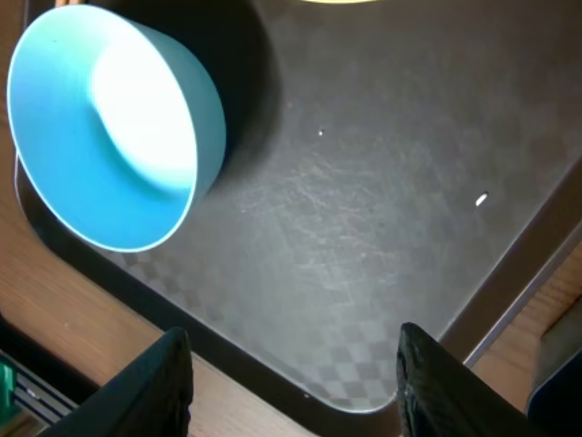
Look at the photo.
Needed: the hand-frame displacement taking the fingertips to the light blue bowl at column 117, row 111.
Head 4.0 inches left, 0.5 inches up and 7.3 inches forward.
